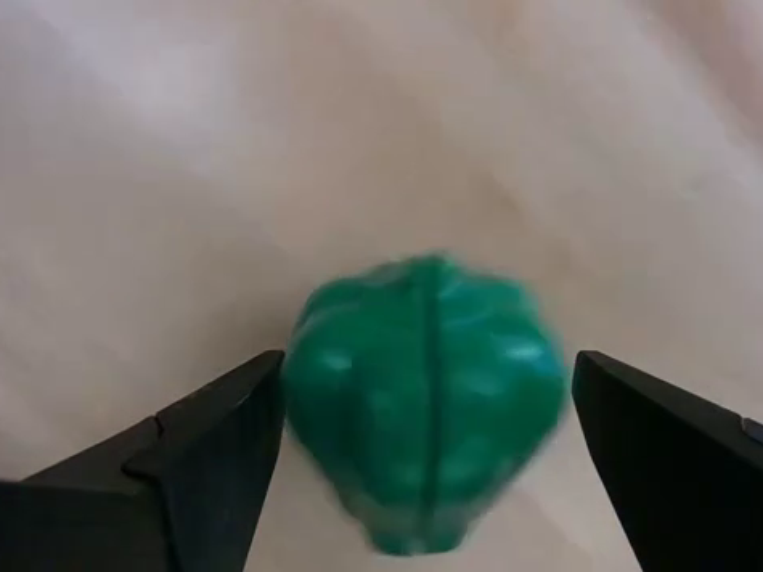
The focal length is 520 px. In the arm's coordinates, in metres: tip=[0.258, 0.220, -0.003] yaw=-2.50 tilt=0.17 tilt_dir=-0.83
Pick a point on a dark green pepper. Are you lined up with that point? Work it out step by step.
Dark green pepper: pixel (423, 394)
Spot straight below the gripper: (441, 377)
Error right in the picture: about -0.005 m
Error up in the picture: about 0.007 m (measured parallel to the ground, though from here the point appears below the landing spot)
Picture right, in the arm's axes = (cos(yaw), sin(yaw)) = (cos(-2.50), sin(-2.50)) = (-0.801, -0.598)
Picture up, in the arm's axes = (-sin(yaw), cos(yaw)) = (0.598, -0.801)
Move = error right * picture right + error up * picture up = -0.005 * (-0.801, -0.598) + 0.007 * (0.598, -0.801) = (0.008, -0.003) m
Goal = tip + move = (0.258, 0.220) + (0.008, -0.003) = (0.266, 0.217) m
Length of the move = sqrt(0.008^2 + (-0.003)^2) = 0.009 m
Lined up (within 0.02 m)? 0.009 < 0.02, so yes
